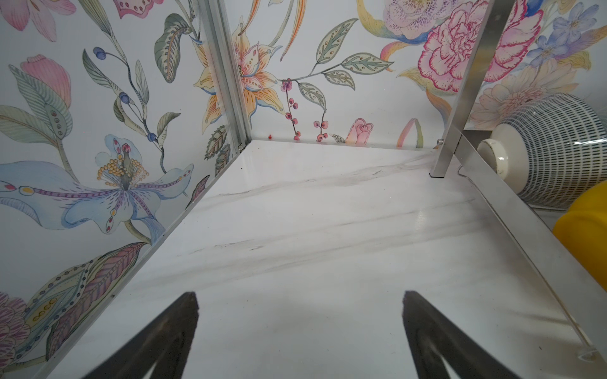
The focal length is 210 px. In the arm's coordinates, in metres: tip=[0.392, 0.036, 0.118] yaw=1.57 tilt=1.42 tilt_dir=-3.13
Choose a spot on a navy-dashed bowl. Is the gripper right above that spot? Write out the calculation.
Navy-dashed bowl: pixel (552, 147)
Going straight down, the gripper lands: below the picture
Offset right in the picture ≈ 0.230 m
Offset up in the picture ≈ 0.125 m
Picture right, in the arm's axes = (cos(yaw), sin(yaw)) = (cos(1.57), sin(1.57)) = (0.001, 1.000)
Picture up, in the arm's axes = (-sin(yaw), cos(yaw)) = (-1.000, 0.001)
Move = offset right × picture right + offset up × picture up = 0.230 × (0.001, 1.000) + 0.125 × (-1.000, 0.001) = (-0.125, 0.230) m
Goal = tip + move = (0.392, 0.036) + (-0.125, 0.230) = (0.267, 0.266) m
Distance to move = √((-0.125)² + 0.230²) = 0.262 m
Lined up (within 0.02 m)? 0.262 ≥ 0.02, so no
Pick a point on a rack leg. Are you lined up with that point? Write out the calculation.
Rack leg: pixel (460, 114)
Going straight down, the gripper lands: below the picture
Offset right in the picture ≈ 0.214 m
Offset up in the picture ≈ 0.229 m
Picture right, in the arm's axes = (cos(yaw), sin(yaw)) = (cos(1.57), sin(1.57)) = (0.001, 1.000)
Picture up, in the arm's axes = (-sin(yaw), cos(yaw)) = (-1.000, 0.001)
Move = offset right × picture right + offset up × picture up = 0.214 × (0.001, 1.000) + 0.229 × (-1.000, 0.001) = (-0.229, 0.214) m
Goal = tip + move = (0.392, 0.036) + (-0.229, 0.214) = (0.163, 0.250) m
Distance to move = √((-0.229)² + 0.214²) = 0.313 m
Lined up (within 0.02 m)? 0.313 ≥ 0.02, so no
